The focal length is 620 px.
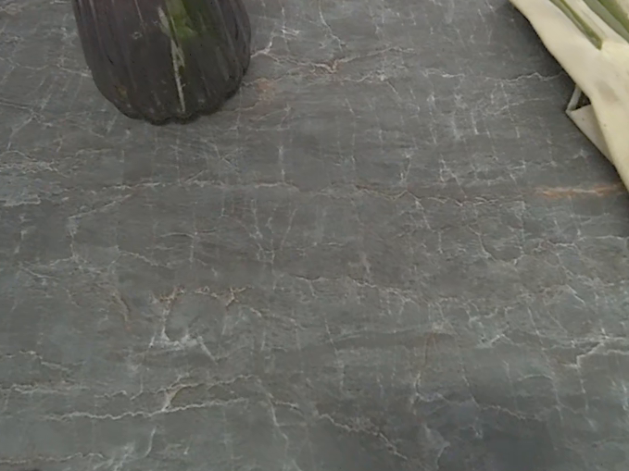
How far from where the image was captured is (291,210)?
37.2 centimetres

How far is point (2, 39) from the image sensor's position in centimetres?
43.0

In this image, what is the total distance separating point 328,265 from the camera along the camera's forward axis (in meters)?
0.358

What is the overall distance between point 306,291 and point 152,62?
0.151 meters

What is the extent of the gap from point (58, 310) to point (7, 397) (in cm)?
4.5

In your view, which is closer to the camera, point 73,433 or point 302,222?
point 73,433

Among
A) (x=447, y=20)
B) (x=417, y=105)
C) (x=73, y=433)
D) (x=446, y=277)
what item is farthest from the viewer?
(x=447, y=20)

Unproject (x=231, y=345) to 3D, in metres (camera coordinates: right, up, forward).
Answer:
(-0.042, -0.052, 0.340)

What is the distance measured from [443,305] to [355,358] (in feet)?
0.182

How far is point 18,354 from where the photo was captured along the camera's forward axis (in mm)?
342

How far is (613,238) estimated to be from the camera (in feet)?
1.182

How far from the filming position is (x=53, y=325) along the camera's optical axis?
347mm

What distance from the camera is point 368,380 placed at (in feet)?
1.088

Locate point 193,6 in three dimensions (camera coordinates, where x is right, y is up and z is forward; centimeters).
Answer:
(-6.6, 12.0, 33.6)

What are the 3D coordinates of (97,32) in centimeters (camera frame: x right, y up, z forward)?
(-12.0, 10.8, 34.7)

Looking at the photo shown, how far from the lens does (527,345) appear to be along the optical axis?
1.104 ft

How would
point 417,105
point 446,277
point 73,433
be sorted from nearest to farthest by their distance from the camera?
point 73,433, point 446,277, point 417,105

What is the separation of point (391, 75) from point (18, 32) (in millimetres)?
261

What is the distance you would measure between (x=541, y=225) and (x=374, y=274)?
0.104m

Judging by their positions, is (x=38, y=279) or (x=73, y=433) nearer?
(x=73, y=433)

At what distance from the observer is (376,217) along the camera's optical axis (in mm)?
368

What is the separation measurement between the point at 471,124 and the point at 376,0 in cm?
11.9

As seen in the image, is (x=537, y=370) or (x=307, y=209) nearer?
(x=537, y=370)
